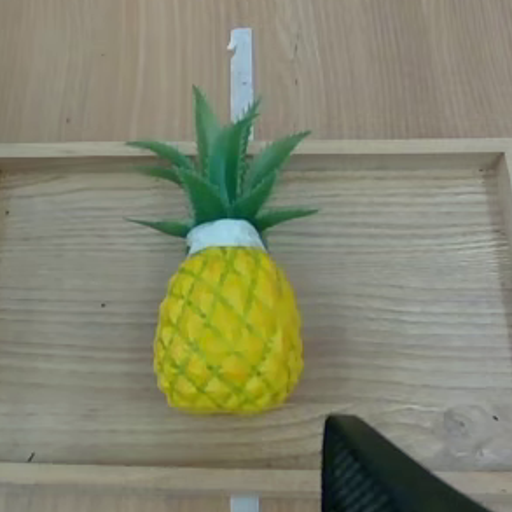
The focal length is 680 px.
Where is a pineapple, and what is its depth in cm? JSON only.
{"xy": [228, 348], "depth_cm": 24.0}
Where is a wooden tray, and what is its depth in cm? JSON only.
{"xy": [418, 266], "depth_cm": 30.7}
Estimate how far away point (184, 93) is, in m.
0.367
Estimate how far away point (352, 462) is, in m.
0.101
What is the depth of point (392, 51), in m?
0.369
